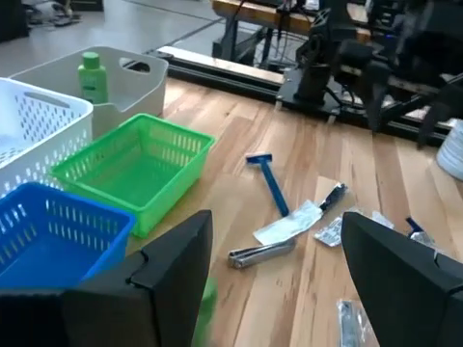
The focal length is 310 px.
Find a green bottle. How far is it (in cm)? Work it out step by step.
Location: (91, 70)
Opposite edges: (79, 78), (106, 77)
Apparent span = sqrt((106 - 79)**2 + (78 - 77)**2) = 27 px
Actual span ~ 3.7 cm
Depth = focal length * actual span / apparent span = 310 * 3.7 / 27 = 42.5 cm
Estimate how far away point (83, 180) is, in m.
0.343
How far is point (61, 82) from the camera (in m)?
0.472
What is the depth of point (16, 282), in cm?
26.4
